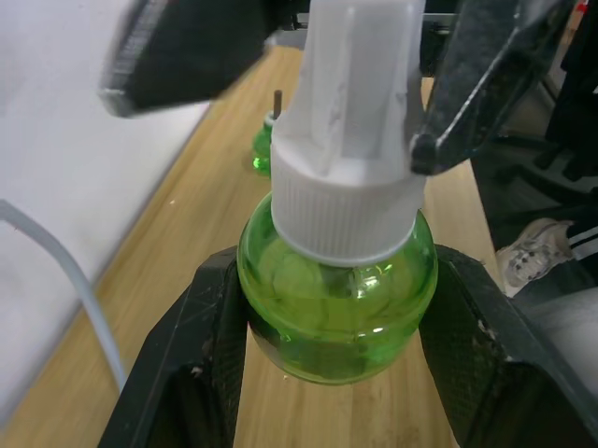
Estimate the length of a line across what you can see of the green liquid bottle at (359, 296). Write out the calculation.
Real span ≈ 3.6 cm
Edge pixels: (240, 282), (427, 305)
Span in the image = √((427 − 240)² + (305 − 282)²) = 188 px
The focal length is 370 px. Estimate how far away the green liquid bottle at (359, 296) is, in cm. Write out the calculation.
Distance from the camera = focal length × real span / span in the image = 370 × 3.6 / 188 = 7.1 cm
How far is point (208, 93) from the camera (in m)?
0.07
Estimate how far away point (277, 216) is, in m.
0.06
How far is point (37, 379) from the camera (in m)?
0.24
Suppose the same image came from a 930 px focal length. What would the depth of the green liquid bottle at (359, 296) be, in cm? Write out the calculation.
Distance from the camera = focal length × real span / span in the image = 930 × 3.6 / 188 = 17.8 cm
